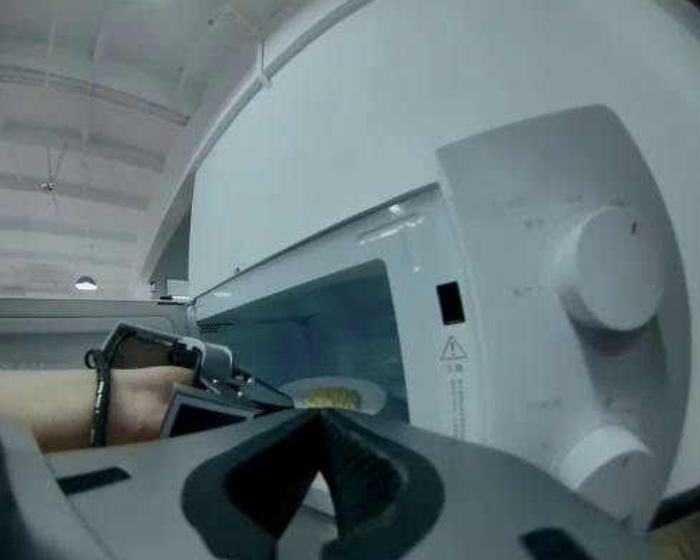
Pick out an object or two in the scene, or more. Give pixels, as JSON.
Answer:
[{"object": "plate", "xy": [371, 396]}]

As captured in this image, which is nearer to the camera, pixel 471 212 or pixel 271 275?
pixel 471 212

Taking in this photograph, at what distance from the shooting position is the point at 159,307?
0.22 m

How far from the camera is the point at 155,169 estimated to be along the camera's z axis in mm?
2375

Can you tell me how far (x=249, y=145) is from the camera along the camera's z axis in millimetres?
976

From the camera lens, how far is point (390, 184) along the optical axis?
20.62 inches

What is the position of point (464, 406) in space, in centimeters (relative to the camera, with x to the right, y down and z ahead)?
(6.2, 6.5, 9.8)

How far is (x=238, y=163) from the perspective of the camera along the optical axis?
101.8 centimetres

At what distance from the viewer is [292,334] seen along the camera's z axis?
1.410 ft

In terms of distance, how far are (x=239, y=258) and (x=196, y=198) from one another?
99.0 cm

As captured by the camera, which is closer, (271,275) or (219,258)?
(271,275)

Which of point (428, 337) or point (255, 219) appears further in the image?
point (255, 219)

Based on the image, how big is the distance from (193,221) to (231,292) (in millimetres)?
1573

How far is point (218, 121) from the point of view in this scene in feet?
3.95

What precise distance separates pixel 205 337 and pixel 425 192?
1.045ft

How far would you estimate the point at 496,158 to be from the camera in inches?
3.10

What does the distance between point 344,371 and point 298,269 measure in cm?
33.0

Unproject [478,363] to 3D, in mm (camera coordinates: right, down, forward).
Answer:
(67, 41, 99)
